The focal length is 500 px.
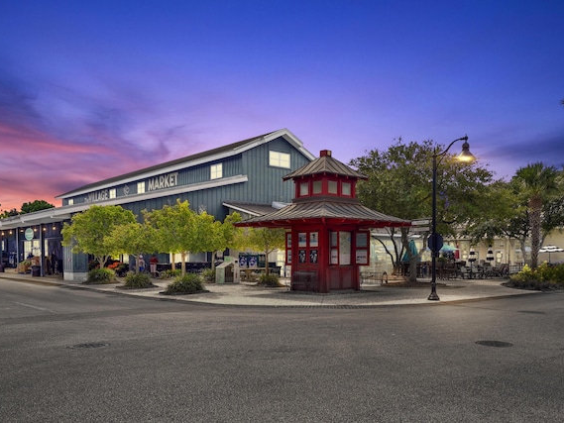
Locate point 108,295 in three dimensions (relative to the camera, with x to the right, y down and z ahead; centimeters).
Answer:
(-854, 415, 2474)

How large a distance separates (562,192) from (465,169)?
15557 millimetres

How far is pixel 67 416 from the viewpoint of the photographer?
6.04m

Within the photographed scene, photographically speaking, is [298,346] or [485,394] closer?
[485,394]

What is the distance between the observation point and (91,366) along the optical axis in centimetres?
878

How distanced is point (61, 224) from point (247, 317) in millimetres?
30552

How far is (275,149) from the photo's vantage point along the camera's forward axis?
40.8 metres

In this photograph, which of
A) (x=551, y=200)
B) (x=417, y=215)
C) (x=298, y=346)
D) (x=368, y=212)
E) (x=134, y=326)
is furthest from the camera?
(x=551, y=200)

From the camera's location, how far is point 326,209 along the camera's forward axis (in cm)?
2273

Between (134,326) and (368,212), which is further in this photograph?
(368,212)

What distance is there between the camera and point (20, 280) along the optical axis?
1520 inches

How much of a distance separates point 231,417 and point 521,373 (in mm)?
5019

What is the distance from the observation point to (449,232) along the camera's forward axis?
29.8m

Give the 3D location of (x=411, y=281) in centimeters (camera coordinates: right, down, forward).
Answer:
(760, 412, 2920)

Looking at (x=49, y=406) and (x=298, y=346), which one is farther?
(x=298, y=346)

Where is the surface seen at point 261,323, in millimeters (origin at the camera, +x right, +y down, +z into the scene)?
(-587, 3166, 14156)

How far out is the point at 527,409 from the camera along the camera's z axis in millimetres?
6298

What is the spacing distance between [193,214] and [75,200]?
1627 inches

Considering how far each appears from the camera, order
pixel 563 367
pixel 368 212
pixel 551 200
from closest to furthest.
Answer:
1. pixel 563 367
2. pixel 368 212
3. pixel 551 200

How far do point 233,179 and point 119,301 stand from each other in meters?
17.2

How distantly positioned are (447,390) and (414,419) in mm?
1456

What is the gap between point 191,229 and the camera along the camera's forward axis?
2807 centimetres

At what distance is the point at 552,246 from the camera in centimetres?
4293
